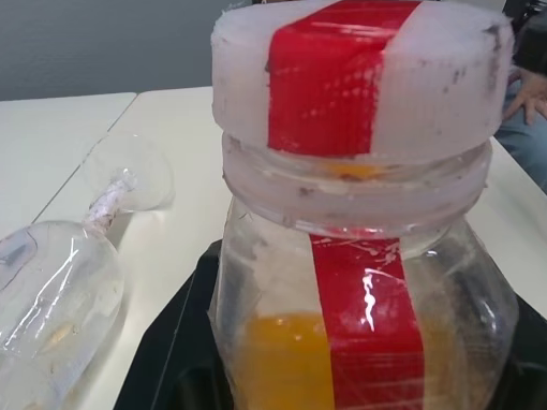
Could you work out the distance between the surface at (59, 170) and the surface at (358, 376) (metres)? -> Approximately 0.425m
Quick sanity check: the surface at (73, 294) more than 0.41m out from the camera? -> No
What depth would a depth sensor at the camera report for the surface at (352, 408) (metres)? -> Approximately 0.057m
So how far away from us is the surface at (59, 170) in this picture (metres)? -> Approximately 0.417m
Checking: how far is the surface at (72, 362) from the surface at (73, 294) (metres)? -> Approximately 0.036m
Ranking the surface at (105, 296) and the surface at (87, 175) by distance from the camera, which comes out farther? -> The surface at (87, 175)
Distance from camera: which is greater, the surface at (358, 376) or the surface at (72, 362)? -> The surface at (72, 362)
